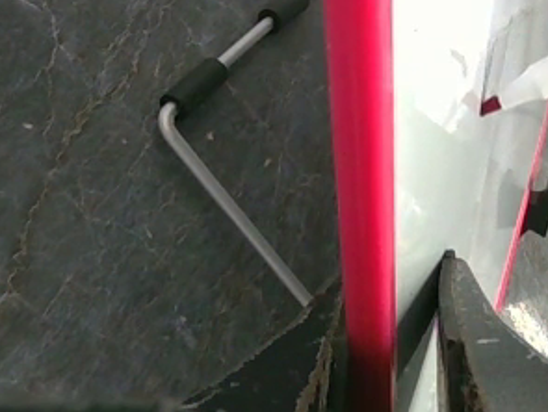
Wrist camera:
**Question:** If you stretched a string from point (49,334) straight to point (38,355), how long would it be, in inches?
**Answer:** 0.2 inches.

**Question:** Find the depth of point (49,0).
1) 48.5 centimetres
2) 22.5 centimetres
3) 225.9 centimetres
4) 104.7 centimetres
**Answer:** 2)

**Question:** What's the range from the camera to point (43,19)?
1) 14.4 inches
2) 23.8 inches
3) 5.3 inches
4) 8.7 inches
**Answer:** 4)

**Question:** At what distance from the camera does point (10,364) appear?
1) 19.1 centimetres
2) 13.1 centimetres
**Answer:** 1)

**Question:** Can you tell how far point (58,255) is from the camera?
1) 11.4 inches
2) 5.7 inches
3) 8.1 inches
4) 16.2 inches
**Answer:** 3)

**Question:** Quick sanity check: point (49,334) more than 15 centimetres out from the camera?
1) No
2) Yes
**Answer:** 2)

